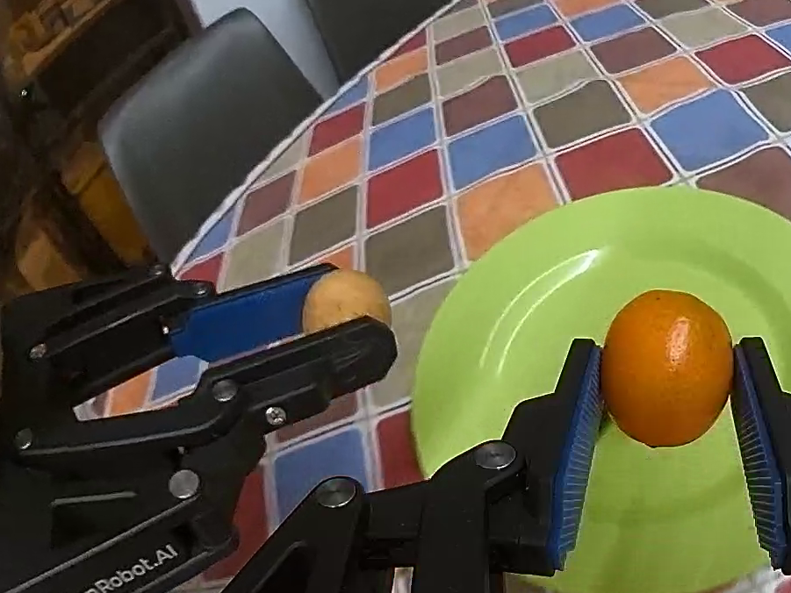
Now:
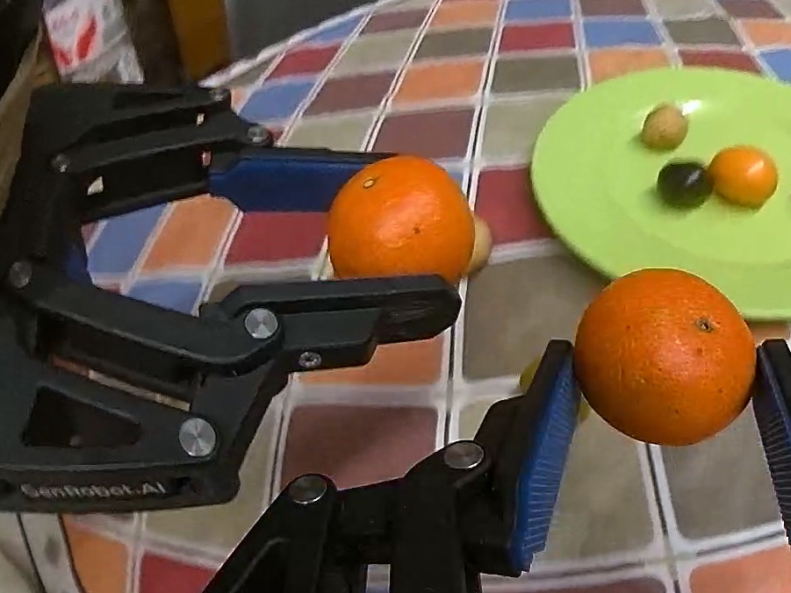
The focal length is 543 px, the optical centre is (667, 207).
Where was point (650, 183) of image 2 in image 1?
hidden
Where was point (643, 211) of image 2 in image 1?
hidden
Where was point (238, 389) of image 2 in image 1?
on the gripper
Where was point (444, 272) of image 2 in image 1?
moved
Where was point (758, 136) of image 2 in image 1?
[662, 282]
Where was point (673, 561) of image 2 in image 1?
out of view
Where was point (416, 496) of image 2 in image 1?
on the gripper
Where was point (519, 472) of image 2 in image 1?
on the gripper
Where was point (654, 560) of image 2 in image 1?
out of view
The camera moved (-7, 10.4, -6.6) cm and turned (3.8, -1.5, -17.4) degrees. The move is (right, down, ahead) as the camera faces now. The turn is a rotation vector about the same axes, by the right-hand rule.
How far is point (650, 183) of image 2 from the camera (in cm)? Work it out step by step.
Same point in image 1: hidden, so can't triangulate
Estimated depth ≈ 30.2 cm
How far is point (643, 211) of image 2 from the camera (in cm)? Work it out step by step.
Same point in image 1: hidden, so can't triangulate
Estimated depth ≈ 28.4 cm
